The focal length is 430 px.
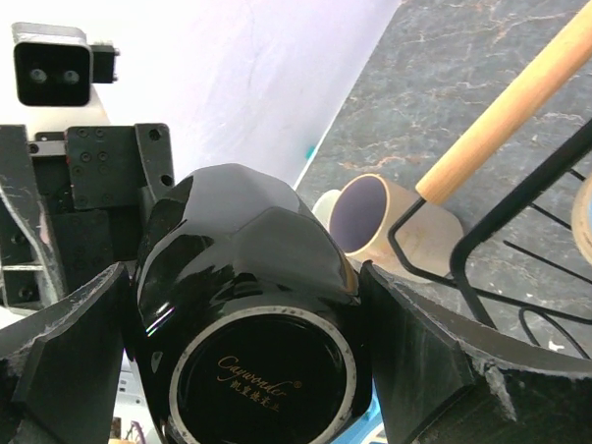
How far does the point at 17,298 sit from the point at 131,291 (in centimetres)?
12.9

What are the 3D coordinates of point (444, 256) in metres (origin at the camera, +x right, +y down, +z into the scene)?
(0.147, 0.035, 0.441)

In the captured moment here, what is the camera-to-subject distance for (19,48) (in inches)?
8.52

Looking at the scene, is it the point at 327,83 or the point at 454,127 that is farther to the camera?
the point at 327,83

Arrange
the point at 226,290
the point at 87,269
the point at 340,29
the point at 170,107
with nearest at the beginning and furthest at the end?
the point at 226,290 < the point at 87,269 < the point at 170,107 < the point at 340,29

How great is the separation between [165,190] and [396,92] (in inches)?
19.04

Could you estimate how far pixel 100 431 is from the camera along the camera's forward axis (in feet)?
0.33

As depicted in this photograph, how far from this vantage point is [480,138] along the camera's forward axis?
23.5cm

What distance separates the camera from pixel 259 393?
0.10m

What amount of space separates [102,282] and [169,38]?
65.7 cm

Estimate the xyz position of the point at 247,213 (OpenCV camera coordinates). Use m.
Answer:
(-0.015, -0.002, 0.126)

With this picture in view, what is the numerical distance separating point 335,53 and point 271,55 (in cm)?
12.2

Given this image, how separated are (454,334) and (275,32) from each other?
0.73 m

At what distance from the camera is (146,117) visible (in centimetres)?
71.3

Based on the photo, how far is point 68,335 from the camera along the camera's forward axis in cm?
8.3

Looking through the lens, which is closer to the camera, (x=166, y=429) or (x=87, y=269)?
(x=166, y=429)

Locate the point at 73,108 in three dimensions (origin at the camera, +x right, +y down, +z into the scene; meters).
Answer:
(-0.139, -0.071, 0.252)

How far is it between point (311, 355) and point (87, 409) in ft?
0.18

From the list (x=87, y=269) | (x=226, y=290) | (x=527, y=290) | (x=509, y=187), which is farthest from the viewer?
(x=509, y=187)

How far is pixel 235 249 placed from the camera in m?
0.11

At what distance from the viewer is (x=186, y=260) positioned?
0.11 metres

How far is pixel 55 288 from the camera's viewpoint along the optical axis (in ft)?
0.57

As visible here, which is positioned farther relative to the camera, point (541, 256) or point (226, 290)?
point (541, 256)
